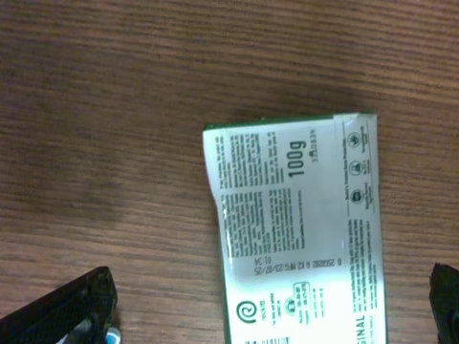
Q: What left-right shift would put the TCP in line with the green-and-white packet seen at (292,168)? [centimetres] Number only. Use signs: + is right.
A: 0.8
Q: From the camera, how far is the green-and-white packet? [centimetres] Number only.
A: 9.6
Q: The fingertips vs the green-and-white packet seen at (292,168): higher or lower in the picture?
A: lower
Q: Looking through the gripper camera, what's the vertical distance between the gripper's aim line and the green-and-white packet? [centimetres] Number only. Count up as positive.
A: 3.2
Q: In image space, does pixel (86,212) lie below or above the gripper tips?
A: above
